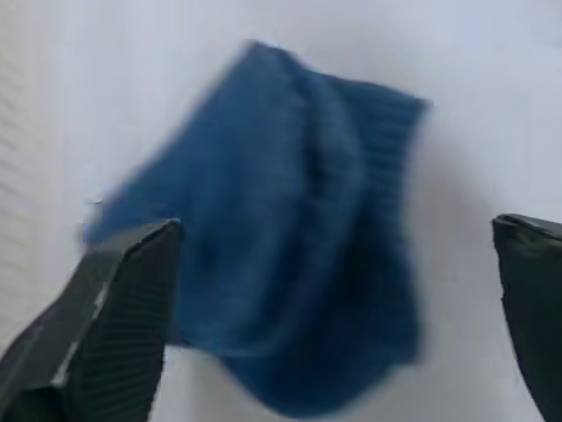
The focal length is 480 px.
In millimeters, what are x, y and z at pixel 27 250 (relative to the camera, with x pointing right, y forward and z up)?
(-89, 170, -14)

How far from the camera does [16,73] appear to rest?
0.642ft

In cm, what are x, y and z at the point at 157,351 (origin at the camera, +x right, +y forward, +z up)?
(-2.1, 8.4, -2.4)

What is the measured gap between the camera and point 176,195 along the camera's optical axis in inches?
5.07

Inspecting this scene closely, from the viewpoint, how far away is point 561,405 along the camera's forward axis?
0.074 metres

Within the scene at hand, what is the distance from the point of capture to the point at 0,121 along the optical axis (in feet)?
0.597

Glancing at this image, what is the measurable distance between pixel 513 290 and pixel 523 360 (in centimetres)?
1.2

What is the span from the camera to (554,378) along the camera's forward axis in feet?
0.250

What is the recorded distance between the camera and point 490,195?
139 millimetres

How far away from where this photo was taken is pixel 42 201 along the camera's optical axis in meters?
0.182

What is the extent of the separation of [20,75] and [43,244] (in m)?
0.075

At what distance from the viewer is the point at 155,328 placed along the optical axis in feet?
0.269

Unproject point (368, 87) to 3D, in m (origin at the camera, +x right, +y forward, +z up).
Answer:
(0.026, 0.139, 0.037)

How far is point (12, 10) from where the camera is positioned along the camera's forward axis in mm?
205
